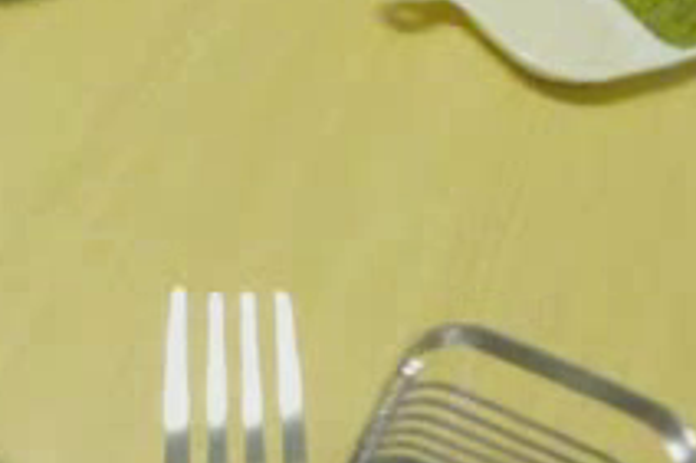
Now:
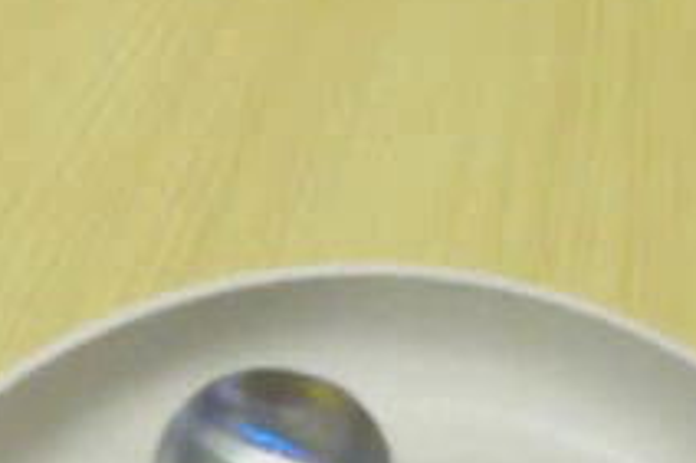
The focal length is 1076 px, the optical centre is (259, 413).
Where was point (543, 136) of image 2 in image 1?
[32, 205]
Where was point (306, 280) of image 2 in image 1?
out of view
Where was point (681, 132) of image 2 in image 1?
[167, 201]
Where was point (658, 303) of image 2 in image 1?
[45, 364]
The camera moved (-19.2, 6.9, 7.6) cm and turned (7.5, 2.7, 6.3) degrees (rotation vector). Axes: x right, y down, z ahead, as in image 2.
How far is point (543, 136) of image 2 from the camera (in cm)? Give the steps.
Match in image 1: (32, 205)
Lens distortion: too large to triangulate
Depth by eye ≈ 30.7 cm
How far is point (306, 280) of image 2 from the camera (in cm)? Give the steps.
Match in image 1: out of view, so can't triangulate
Depth by eye ≈ 22.4 cm
